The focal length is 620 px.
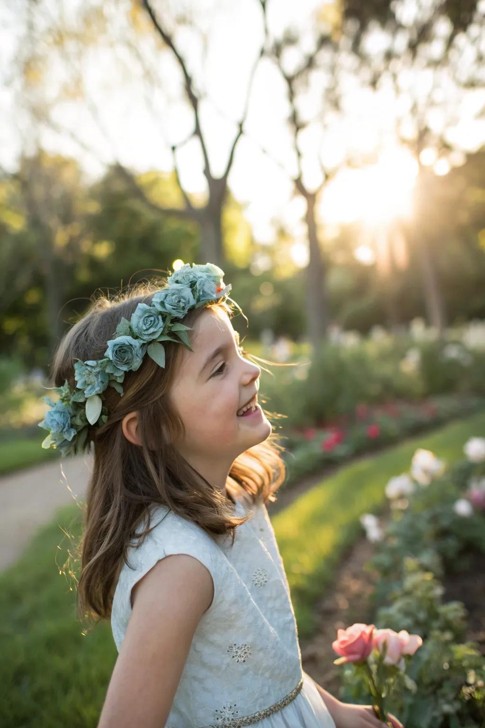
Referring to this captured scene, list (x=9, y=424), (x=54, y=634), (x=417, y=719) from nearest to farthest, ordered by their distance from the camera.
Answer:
(x=417, y=719)
(x=54, y=634)
(x=9, y=424)

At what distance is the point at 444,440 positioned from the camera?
282 inches

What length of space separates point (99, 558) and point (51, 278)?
1986cm

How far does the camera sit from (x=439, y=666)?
197 cm

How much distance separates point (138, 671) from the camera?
3.80 ft

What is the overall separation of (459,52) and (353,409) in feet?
18.6

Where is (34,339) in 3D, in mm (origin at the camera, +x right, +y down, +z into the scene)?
(-9352, -1096, 27656)

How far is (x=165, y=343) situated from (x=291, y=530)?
3.21 m

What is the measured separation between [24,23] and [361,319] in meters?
25.6

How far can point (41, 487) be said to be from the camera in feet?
25.6

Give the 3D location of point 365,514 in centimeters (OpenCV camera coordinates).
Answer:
(92, 113, 463)

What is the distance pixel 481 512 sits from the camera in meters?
3.73

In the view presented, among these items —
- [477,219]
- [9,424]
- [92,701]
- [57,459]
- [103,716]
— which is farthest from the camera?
[477,219]

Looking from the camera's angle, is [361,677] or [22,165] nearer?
[361,677]

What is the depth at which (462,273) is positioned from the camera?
92.5ft

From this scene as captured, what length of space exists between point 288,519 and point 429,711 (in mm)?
2858

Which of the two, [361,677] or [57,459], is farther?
[57,459]

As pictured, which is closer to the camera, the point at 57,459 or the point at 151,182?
the point at 57,459

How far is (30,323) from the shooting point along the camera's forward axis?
89.2 feet

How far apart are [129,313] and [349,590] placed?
256cm

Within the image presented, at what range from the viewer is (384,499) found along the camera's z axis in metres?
5.13

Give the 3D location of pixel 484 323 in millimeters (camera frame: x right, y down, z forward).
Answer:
(6671, -1104, 16984)

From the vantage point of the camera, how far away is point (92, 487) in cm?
159
